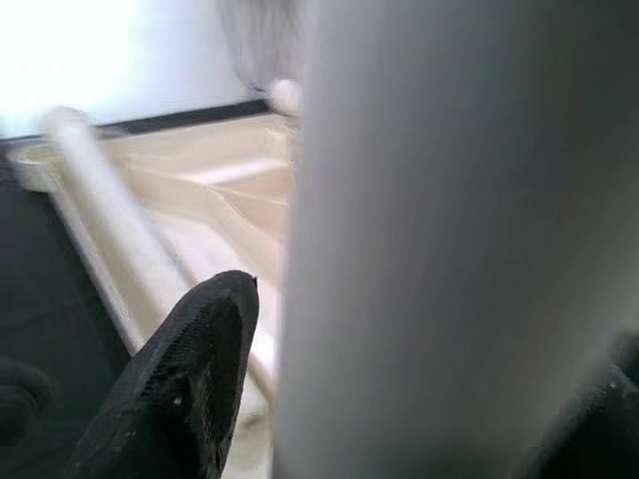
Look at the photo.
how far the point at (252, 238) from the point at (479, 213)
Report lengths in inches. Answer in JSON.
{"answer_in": 13.4}
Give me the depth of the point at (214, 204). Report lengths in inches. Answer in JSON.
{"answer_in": 16.0}
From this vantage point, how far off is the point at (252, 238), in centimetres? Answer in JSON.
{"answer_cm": 37.4}
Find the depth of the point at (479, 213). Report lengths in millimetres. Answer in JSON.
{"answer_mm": 42}
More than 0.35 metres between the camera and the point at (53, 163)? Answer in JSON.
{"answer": true}
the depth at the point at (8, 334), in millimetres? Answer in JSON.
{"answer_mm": 300}
